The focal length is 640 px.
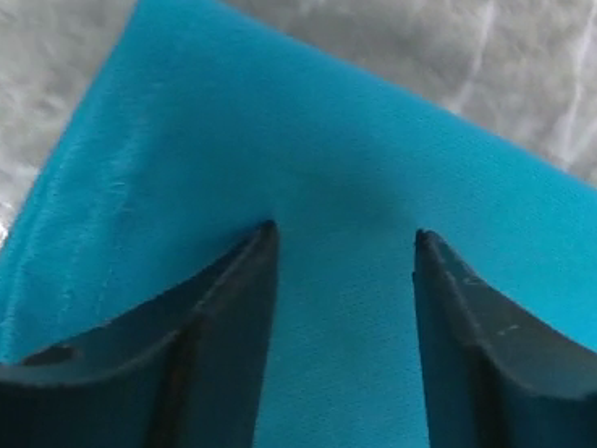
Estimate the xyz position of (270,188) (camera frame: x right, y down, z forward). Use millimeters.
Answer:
(-6, -9, 151)

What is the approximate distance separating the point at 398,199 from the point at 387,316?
0.107 feet

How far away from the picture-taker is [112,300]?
150 mm

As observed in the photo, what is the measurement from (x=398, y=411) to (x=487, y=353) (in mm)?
112

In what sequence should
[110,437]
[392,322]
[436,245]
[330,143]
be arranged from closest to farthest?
[110,437] < [436,245] < [330,143] < [392,322]

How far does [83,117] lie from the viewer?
0.449 ft

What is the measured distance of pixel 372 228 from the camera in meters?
0.161

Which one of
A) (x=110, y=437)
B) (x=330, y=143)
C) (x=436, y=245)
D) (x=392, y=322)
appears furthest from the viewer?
(x=392, y=322)

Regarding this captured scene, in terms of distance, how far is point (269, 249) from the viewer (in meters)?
0.139

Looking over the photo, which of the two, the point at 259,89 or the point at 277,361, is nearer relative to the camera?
the point at 259,89

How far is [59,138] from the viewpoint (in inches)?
5.40

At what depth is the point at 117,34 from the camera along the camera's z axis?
13.3 centimetres

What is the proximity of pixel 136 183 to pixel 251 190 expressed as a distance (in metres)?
0.025

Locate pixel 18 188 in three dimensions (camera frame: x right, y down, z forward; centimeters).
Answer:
(-5.8, -0.8, 13.8)

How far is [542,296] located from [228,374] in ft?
0.372

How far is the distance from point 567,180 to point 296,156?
0.263ft

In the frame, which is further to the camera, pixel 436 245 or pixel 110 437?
pixel 436 245

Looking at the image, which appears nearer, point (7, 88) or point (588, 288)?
point (7, 88)

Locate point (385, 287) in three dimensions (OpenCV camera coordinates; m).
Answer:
(0.023, 0.016, 0.168)

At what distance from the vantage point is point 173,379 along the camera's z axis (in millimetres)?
79

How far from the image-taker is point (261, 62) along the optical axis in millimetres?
141

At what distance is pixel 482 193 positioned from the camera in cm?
16.6

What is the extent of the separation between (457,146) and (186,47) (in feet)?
0.234
